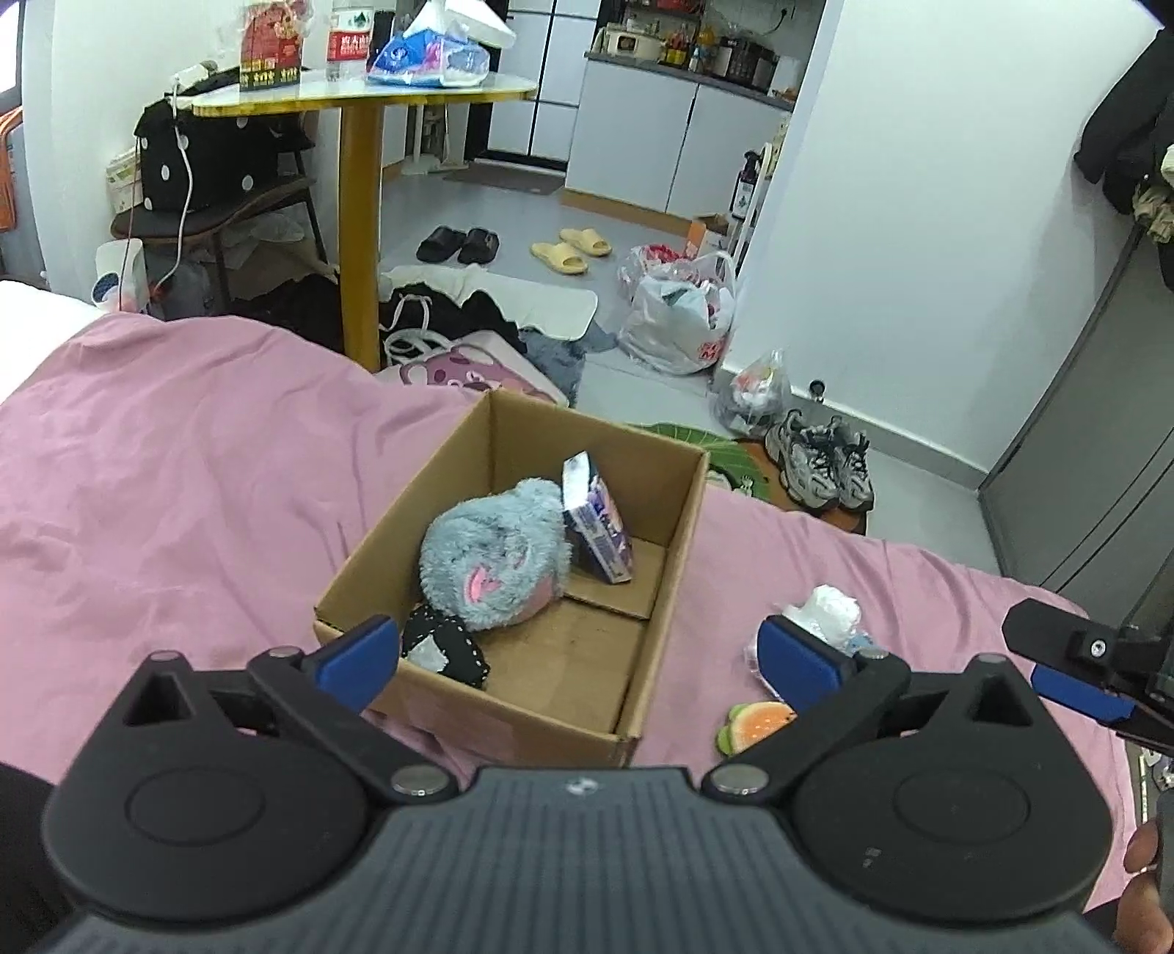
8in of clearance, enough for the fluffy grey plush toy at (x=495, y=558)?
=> yes
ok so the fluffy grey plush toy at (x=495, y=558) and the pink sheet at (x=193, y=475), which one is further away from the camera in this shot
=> Measured from the camera, the farther of the fluffy grey plush toy at (x=495, y=558) and the pink sheet at (x=193, y=475) is the pink sheet.
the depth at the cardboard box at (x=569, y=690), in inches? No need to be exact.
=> The camera is separated from the cardboard box at (x=569, y=690) by 12in.
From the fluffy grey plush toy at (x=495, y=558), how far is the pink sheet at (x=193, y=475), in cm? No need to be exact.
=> The straight-line distance between the fluffy grey plush toy at (x=495, y=558) and the pink sheet at (x=193, y=475) is 27cm.
